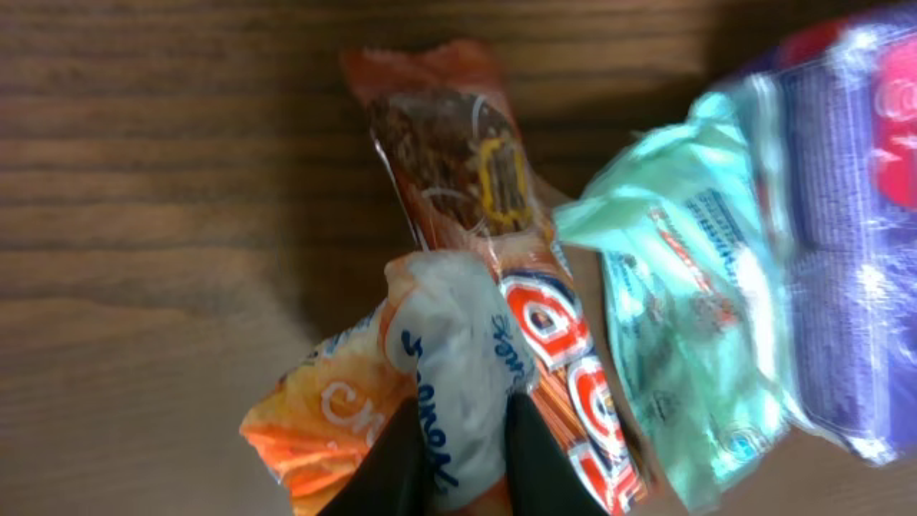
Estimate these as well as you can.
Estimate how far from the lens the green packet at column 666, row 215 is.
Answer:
The green packet at column 666, row 215 has a depth from the camera of 0.125 metres.
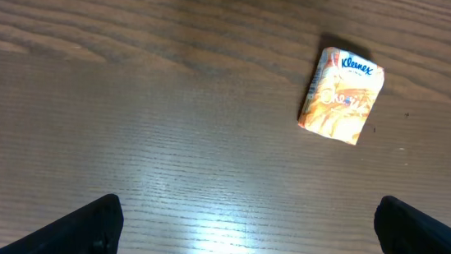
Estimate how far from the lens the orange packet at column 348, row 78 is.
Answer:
The orange packet at column 348, row 78 has a depth from the camera of 0.226 metres.
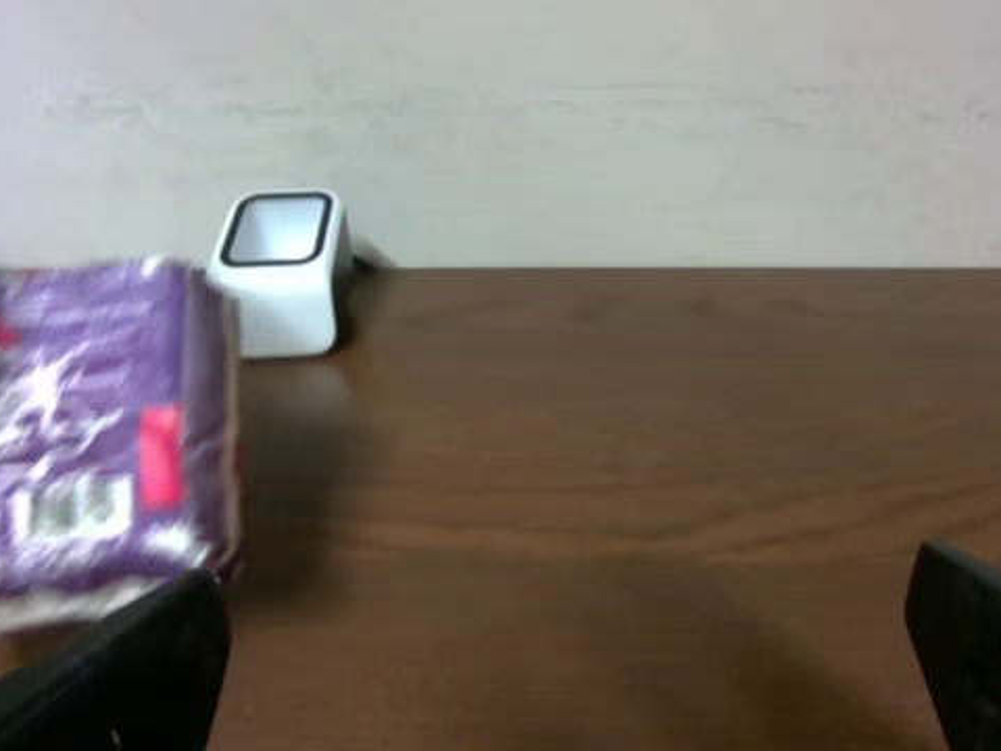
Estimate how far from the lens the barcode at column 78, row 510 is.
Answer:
The barcode at column 78, row 510 has a depth from the camera of 0.227 metres.
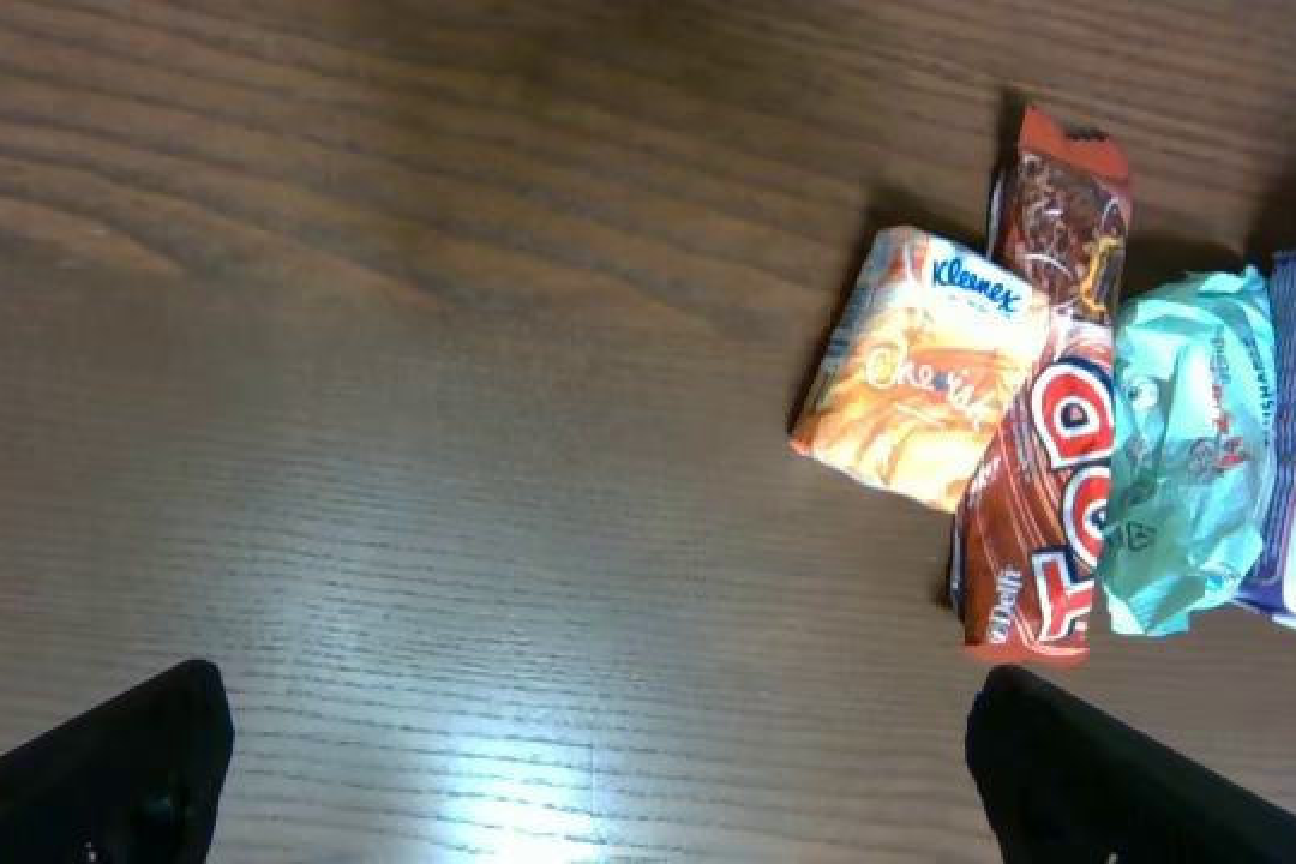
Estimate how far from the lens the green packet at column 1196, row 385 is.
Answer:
The green packet at column 1196, row 385 has a depth from the camera of 0.238 metres.
